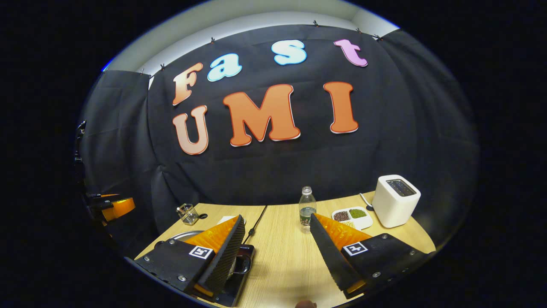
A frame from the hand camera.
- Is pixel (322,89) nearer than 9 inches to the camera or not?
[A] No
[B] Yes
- [A]
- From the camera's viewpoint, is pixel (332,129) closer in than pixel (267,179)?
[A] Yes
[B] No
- [A]
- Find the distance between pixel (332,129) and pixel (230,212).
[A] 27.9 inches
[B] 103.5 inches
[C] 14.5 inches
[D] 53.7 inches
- [A]
